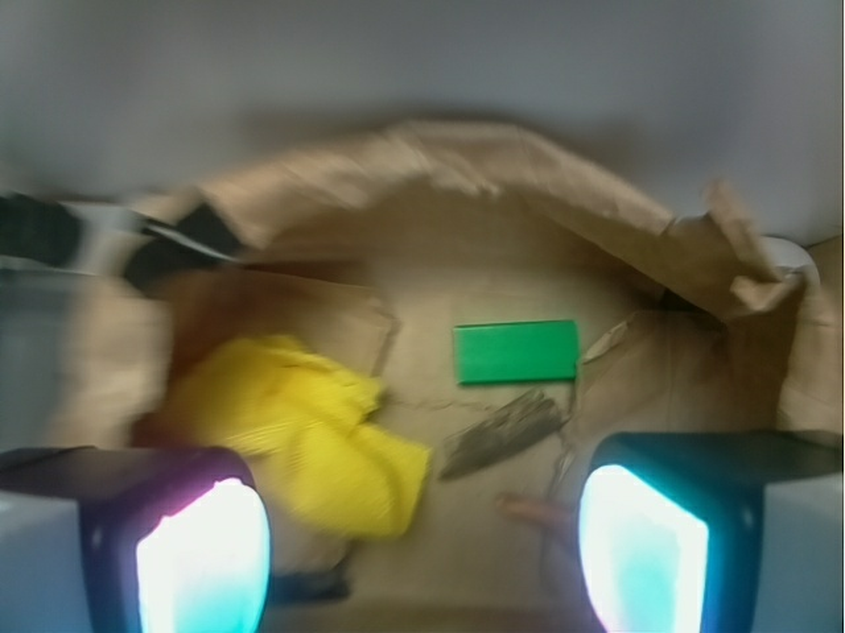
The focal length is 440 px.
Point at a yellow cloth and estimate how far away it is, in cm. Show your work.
Position in the image: (310, 429)
Edges: (206, 361), (417, 503)
Size in pixels = √((417 - 206)² + (503 - 361)²) = 254 px
Real size ≈ 11.9 cm
Distance = focal length · real size / size in pixels = 440 · 11.9 / 254 = 20.6 cm
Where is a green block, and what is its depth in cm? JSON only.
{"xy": [514, 352], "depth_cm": 21.8}
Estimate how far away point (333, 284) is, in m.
0.23
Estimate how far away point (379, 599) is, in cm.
21.1
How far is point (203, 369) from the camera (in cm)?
19.6
